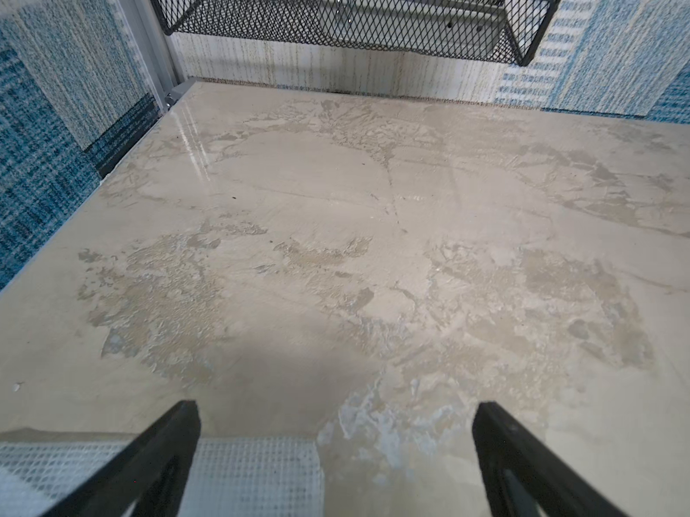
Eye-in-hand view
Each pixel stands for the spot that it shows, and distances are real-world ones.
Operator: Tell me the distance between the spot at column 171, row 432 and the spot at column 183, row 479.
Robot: 1.7 cm
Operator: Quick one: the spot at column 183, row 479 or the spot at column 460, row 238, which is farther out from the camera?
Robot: the spot at column 460, row 238
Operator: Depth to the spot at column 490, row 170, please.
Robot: 27.4 cm
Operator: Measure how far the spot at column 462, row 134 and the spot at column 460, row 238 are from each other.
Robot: 14.5 cm
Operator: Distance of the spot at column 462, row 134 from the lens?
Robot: 30.9 cm
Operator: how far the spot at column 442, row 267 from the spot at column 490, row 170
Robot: 12.7 cm
